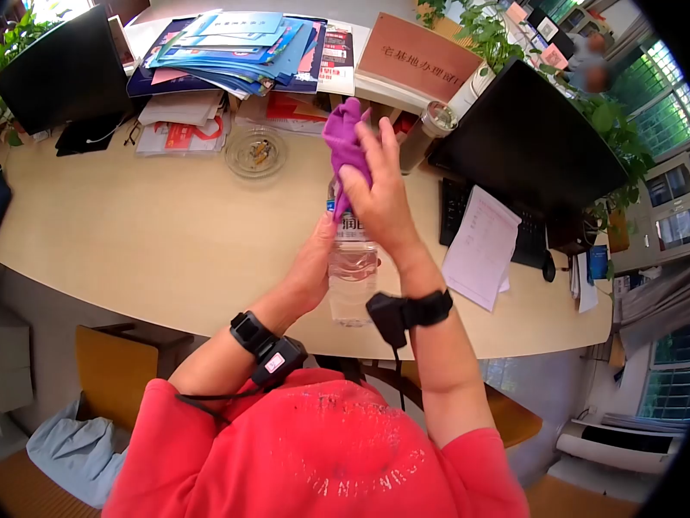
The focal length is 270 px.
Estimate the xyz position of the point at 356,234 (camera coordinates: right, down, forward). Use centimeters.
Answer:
(1.3, -2.7, 29.8)

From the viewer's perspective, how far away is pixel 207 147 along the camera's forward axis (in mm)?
491

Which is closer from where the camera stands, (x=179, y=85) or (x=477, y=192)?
(x=179, y=85)

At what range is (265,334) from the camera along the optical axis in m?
0.284

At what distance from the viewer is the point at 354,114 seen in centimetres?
28.1

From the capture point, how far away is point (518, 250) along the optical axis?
629mm

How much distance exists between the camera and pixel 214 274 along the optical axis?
1.563 ft

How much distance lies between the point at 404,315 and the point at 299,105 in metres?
0.539

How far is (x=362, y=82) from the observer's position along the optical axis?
1.392ft

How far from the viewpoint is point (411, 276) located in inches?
10.95

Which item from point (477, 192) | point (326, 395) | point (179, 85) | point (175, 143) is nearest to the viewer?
point (326, 395)

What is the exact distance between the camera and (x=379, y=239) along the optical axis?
0.894 ft

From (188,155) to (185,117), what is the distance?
8.9 centimetres

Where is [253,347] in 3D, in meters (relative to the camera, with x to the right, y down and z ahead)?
(-0.103, 0.101, 0.278)

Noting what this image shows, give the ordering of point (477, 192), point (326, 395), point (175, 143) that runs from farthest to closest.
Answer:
point (477, 192), point (175, 143), point (326, 395)

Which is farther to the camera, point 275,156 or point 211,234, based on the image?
point 275,156

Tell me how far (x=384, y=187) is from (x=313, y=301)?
0.154m

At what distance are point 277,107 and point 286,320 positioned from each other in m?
0.508

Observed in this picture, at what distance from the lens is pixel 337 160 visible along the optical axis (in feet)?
0.929

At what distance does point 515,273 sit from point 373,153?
0.596 metres

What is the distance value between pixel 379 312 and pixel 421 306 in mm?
48

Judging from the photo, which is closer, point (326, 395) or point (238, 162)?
point (326, 395)

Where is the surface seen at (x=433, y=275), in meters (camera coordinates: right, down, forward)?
(0.096, 0.018, 0.278)
